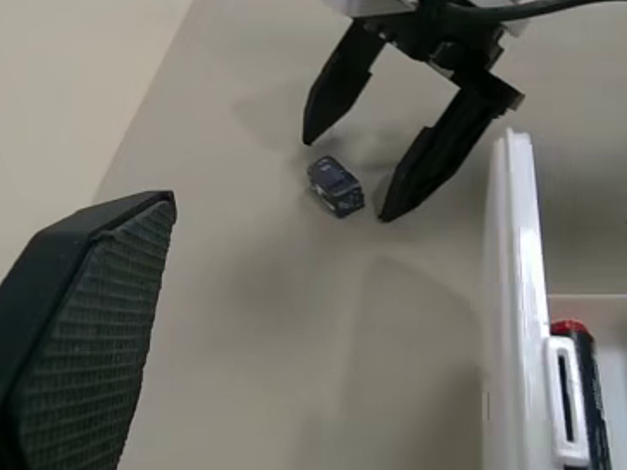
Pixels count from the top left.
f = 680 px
The distance between the lens and point column 274, row 129 is 40.8 cm.
The range from the camera to point column 617, row 365 is 24.6 cm.
Relative to the camera, point column 297, row 389 sits at a depth of 27.7 cm.
